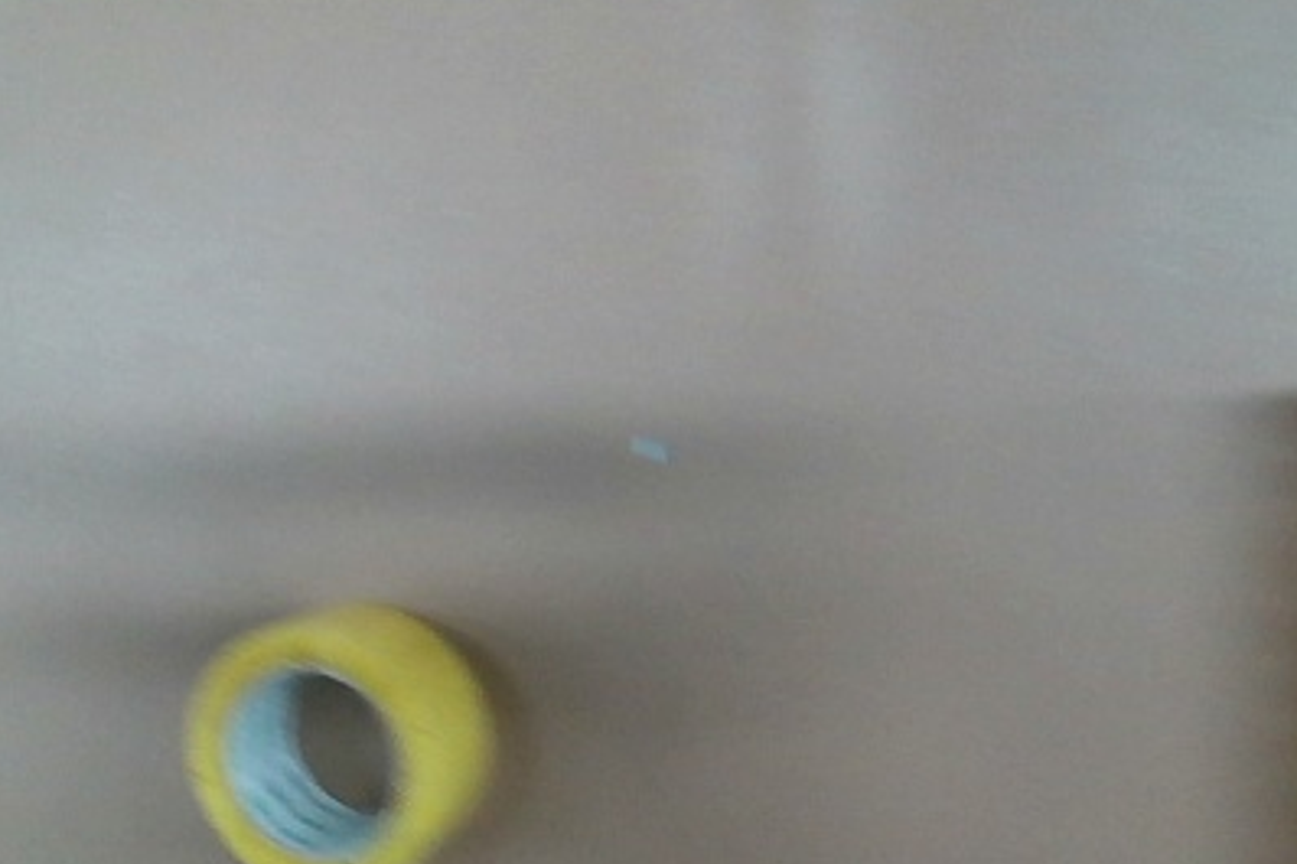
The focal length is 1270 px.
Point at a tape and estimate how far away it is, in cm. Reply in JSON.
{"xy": [435, 738], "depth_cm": 47.9}
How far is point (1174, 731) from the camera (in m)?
0.436
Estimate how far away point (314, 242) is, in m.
0.512
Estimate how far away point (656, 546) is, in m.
0.487
